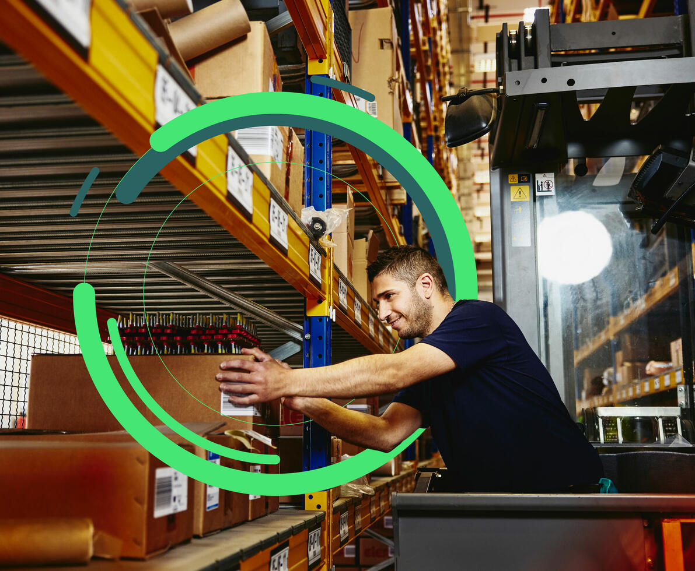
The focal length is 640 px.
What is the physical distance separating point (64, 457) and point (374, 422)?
1.54 metres

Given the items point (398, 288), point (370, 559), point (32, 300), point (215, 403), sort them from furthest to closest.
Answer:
point (370, 559)
point (398, 288)
point (32, 300)
point (215, 403)

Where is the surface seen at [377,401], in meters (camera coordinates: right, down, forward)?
(0.22, 0.87, 4.81)

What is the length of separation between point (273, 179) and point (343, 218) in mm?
601

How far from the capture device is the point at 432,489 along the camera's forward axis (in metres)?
2.50

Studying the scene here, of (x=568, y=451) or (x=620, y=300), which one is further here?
(x=620, y=300)

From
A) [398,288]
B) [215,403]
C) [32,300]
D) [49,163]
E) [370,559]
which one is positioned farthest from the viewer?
[370,559]

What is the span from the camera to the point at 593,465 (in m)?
2.39

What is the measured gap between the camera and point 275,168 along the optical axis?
202 cm

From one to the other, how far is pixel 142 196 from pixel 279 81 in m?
0.86

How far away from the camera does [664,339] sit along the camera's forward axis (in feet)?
10.5

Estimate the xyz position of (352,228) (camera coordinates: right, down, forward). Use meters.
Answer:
(0.03, -0.33, 3.78)

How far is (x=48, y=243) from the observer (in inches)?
74.8

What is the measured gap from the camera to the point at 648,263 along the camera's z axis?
3.25 m

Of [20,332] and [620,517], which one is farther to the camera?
[20,332]

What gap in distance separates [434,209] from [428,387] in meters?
0.92

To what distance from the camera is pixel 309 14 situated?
2424 mm

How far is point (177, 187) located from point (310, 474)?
1.19 meters

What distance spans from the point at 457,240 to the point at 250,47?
2.87 ft

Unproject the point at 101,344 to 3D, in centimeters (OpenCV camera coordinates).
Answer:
(-57, 14, 150)

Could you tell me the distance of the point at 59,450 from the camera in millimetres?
1319

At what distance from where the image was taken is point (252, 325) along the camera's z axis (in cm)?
329

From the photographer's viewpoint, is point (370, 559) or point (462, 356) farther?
point (370, 559)
